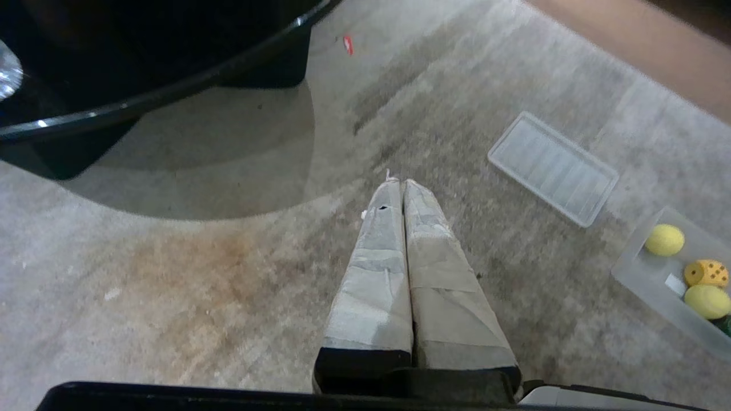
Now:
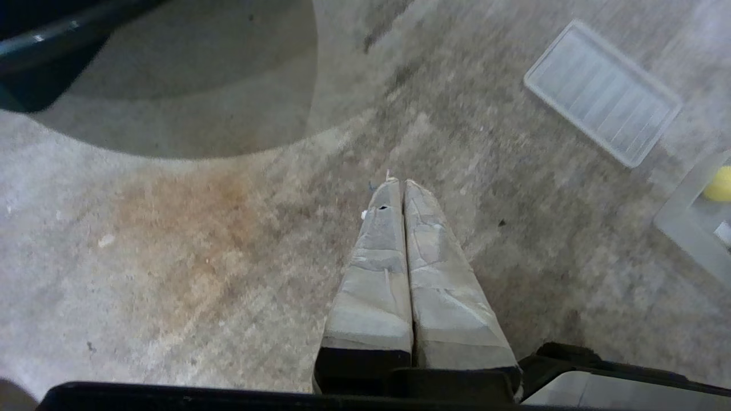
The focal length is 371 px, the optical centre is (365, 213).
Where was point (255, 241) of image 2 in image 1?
[254, 293]
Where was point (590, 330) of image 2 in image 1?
[569, 376]
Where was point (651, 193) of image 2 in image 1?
[605, 249]
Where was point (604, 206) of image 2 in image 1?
[567, 261]
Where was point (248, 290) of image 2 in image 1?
[244, 341]
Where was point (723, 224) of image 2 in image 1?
[671, 275]
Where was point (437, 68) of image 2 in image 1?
[414, 147]
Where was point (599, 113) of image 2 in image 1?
[552, 183]
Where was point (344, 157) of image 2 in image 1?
[336, 219]
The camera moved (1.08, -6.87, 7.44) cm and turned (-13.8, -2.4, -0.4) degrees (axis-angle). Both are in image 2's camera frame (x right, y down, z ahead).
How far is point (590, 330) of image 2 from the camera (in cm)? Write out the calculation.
In image 1: (569, 376)
Lens distortion: small
Without the rotation = (569, 376) rotated by (13.8, 2.4, 0.4) degrees = (573, 282)
Shift in y = 282 - 330 = -48 px
Pixels from centre = 282 - 213 = 69 px
Depth = (focal length × move down - pixels from centre × move ahead) / shift = (371 × (-6.87) - 69 × 7.44) / (-48) = (-2548.77 - 513.36) / (-48) = -3062.13 / (-48) = 63.8 cm
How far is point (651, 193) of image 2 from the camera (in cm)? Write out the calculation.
In image 1: (605, 249)
Lens distortion: small
Without the rotation = (605, 249) rotated by (13.8, 2.4, 0.4) degrees = (629, 161)
Shift in y = 161 - 193 = -32 px
Pixels from centre = 161 - 213 = -52 px
Depth = (focal length × move down - pixels from centre × move ahead) / shift = (371 × (-6.87) - (-52) × 7.44) / (-32) = (-2548.77 - (-386.88)) / (-32) = -2161.89 / (-32) = 67.6 cm
